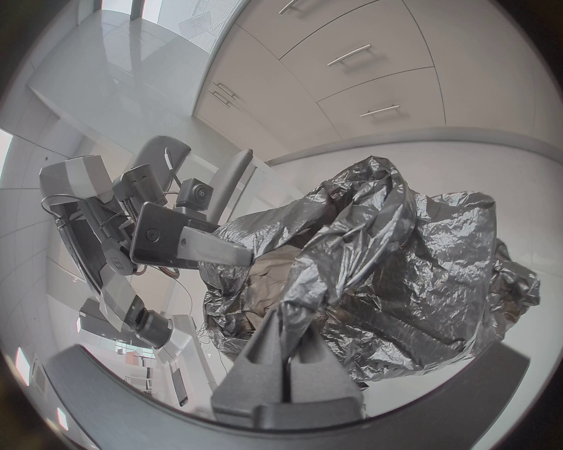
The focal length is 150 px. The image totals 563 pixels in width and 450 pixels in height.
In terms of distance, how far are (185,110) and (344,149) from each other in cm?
111.5

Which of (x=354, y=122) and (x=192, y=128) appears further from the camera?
(x=192, y=128)

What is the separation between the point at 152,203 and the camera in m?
0.099

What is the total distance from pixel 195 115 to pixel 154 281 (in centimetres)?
241.1

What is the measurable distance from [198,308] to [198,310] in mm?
33

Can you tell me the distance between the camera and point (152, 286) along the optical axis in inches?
73.32

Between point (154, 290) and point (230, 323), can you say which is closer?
point (230, 323)

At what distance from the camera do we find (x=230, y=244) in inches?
3.57

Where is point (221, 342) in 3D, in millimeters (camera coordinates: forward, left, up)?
(104, 52, -101)

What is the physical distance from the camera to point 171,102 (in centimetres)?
73.3

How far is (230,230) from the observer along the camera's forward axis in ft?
0.391

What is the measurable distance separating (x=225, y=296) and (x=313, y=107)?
2.363ft

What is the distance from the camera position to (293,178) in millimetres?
1006

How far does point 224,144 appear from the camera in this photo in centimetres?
104.8

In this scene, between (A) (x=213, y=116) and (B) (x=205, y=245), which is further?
(A) (x=213, y=116)

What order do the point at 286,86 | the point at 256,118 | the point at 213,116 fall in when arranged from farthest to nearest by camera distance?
the point at 213,116, the point at 256,118, the point at 286,86

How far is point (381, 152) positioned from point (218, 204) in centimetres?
72.2

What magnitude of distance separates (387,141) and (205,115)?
1.101 metres

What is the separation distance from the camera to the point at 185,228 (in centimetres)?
10.9

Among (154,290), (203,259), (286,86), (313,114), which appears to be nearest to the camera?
(203,259)

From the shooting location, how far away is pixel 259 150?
1055 mm

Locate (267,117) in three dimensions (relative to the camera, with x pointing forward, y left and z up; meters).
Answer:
(0.696, 0.074, 0.563)

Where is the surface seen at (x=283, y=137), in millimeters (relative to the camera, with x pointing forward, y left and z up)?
(821, -9, 510)
